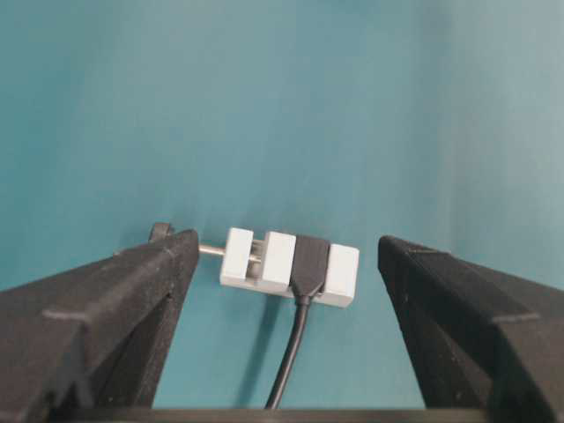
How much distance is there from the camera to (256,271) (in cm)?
28.2

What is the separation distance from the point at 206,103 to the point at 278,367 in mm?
156

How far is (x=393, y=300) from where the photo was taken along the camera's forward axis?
0.152m

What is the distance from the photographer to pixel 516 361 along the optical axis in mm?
86

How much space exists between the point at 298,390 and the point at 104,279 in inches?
7.17

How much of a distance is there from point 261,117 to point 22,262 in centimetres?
15.2

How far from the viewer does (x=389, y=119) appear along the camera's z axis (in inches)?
13.44

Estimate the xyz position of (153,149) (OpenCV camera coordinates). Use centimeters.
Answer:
(-6.7, -3.3, 31.5)

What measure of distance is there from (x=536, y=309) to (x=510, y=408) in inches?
0.73

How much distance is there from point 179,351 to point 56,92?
165mm

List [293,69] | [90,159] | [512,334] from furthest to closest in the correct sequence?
[293,69] → [90,159] → [512,334]

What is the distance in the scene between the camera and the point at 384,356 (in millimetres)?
285

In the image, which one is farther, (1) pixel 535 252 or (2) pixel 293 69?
(2) pixel 293 69

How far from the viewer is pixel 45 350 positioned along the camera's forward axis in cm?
9.0

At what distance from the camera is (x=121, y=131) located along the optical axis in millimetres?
317

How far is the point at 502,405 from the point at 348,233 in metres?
0.222

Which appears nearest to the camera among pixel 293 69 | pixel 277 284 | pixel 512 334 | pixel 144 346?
pixel 512 334

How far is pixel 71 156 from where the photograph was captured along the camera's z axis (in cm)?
30.8

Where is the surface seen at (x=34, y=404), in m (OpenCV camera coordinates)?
(-0.037, 0.030, 0.086)

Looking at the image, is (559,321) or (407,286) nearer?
(559,321)

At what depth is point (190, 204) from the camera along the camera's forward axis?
30.5 cm

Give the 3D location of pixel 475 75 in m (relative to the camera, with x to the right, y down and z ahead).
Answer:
(0.132, -0.086, 0.362)

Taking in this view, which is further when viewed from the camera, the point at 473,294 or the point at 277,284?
the point at 277,284
